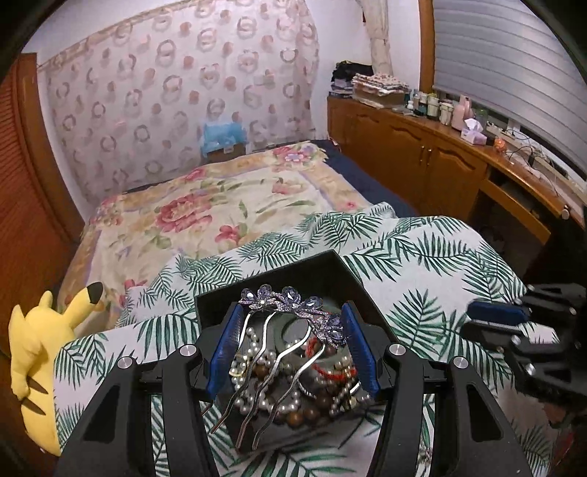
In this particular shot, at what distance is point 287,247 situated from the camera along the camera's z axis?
0.658 meters

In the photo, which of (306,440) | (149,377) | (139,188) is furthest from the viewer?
(139,188)

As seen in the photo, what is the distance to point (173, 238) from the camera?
75.0 centimetres

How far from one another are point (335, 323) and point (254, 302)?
4.8 cm

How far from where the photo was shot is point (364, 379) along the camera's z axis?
0.243ft

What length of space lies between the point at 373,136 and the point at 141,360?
5.709 feet

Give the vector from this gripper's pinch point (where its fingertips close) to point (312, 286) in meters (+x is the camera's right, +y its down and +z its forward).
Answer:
(0.018, -0.001, 0.078)

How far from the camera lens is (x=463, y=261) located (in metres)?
0.250

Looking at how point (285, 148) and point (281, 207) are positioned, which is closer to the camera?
point (281, 207)

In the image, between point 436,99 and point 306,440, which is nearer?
point 306,440

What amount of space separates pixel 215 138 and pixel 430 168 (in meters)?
1.563

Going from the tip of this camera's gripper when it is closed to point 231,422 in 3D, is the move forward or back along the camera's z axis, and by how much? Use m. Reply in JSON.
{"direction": "back", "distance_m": 0.021}

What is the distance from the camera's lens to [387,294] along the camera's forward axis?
0.750 ft

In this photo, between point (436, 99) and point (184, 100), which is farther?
point (184, 100)

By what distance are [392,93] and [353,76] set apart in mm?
462

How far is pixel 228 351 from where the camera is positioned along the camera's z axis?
3.45 inches

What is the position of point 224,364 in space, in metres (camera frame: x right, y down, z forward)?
(-0.028, 0.046, 0.080)

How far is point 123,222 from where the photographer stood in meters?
0.845

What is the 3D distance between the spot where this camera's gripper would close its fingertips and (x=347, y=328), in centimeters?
3.7

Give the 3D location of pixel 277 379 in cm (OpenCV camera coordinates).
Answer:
(-1.3, 10.7, 16.4)

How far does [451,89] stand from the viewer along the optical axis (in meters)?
1.006

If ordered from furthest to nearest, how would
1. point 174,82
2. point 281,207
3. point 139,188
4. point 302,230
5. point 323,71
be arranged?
point 323,71 > point 174,82 > point 139,188 > point 281,207 > point 302,230

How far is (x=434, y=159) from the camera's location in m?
1.033

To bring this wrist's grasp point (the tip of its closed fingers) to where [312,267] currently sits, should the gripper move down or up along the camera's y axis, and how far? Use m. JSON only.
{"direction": "up", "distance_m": 0.020}

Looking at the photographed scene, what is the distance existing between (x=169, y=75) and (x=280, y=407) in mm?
1956

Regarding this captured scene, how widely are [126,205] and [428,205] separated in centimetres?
173.3

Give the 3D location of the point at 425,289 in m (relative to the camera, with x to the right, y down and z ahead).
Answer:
(0.153, 0.046, 0.227)
